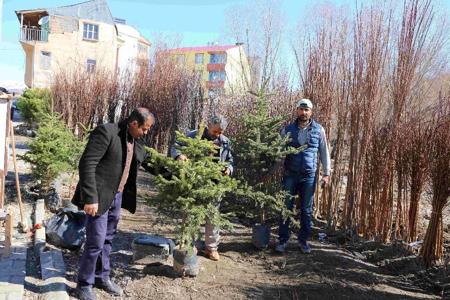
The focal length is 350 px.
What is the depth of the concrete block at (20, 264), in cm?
359.6
